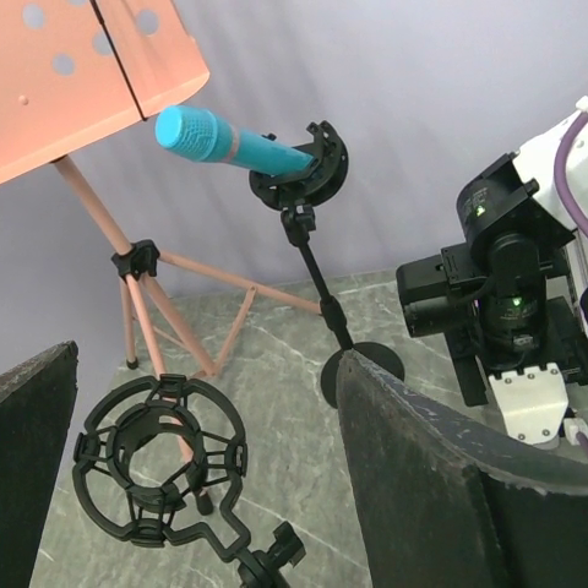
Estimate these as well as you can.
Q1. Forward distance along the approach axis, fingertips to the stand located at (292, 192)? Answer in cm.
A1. 35.1

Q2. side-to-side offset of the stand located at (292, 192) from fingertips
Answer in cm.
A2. right by 6.9

